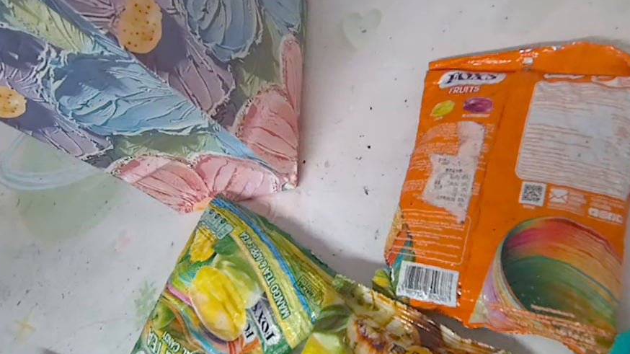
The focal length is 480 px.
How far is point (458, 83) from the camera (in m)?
0.30
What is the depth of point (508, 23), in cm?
32.2
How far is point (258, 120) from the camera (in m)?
0.31
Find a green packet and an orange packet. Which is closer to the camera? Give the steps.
Green packet: at (248, 293), depth: about 29.1 cm
Orange packet: at (507, 233), depth: about 24.2 cm
Comparison: 24.2 < 29.1
Answer: orange packet
